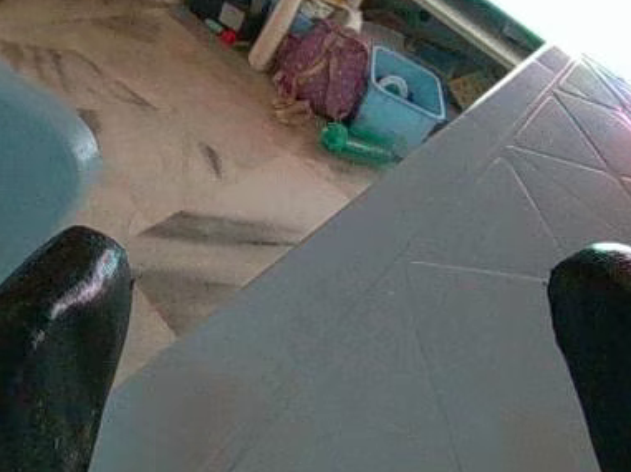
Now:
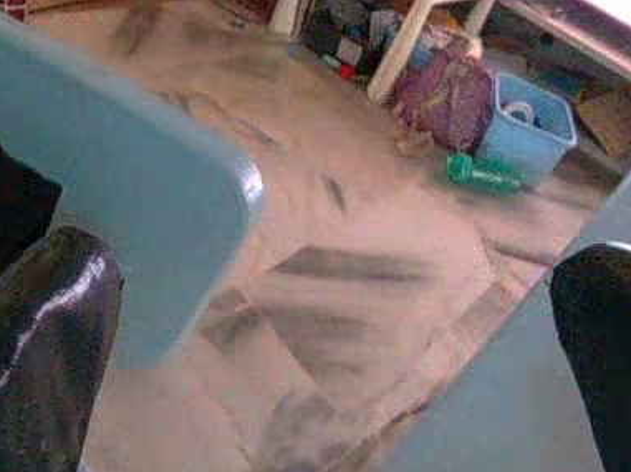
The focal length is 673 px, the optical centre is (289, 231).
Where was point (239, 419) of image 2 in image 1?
hidden
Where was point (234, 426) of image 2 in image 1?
hidden
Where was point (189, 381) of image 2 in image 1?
hidden
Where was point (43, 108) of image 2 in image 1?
out of view
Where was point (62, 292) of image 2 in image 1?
on the gripper
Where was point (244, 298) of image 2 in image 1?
hidden
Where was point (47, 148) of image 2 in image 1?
out of view
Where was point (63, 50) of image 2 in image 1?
out of view
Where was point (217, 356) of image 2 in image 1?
hidden
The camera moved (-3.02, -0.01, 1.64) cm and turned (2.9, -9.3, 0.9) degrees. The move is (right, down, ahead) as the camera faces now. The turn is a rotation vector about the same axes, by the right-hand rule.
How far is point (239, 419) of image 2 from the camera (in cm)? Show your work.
Match in image 1: hidden, so can't triangulate
Depth ~ 97.2 cm
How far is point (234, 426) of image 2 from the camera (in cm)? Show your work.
Match in image 1: hidden, so can't triangulate
Depth ~ 96.1 cm
